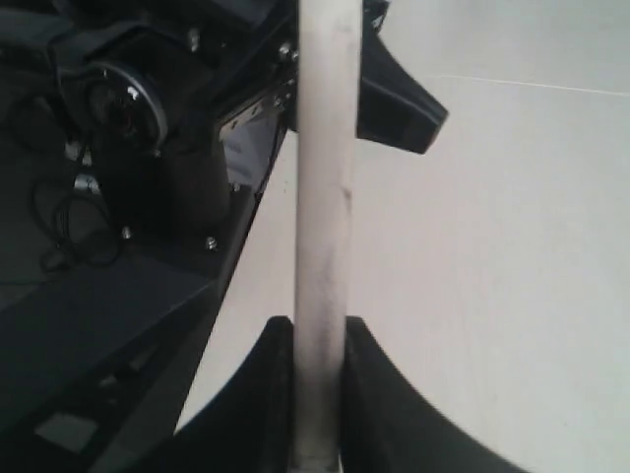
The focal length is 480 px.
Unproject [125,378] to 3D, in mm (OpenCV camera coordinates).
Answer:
(-136, 117, 354)

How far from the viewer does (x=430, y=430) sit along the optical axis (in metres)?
0.072

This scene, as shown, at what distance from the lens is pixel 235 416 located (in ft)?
0.245

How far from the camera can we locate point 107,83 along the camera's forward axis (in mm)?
286

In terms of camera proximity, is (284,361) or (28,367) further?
(28,367)

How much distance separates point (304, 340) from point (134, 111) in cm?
24.4

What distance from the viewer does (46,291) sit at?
37.9 cm

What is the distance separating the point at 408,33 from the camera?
2.519 feet

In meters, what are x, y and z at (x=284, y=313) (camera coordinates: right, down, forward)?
(-0.023, 0.077, 0.386)

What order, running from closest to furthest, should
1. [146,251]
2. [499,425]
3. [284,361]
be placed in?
[284,361]
[499,425]
[146,251]

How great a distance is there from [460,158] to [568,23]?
1.480 ft

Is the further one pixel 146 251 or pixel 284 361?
pixel 146 251

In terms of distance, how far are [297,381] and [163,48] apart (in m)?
0.243

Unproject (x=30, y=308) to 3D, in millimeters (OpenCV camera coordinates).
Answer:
(-214, 69, 370)

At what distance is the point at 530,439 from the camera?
316 mm

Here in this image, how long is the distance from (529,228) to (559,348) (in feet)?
0.423

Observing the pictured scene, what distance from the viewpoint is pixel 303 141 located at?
8.2 cm

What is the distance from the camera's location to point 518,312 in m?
0.389

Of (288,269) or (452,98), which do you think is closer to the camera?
(288,269)

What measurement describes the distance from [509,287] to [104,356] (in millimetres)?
318

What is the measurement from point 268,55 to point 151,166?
0.152m

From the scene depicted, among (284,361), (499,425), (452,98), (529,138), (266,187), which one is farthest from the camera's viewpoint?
(452,98)

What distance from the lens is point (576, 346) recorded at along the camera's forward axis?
0.366 metres
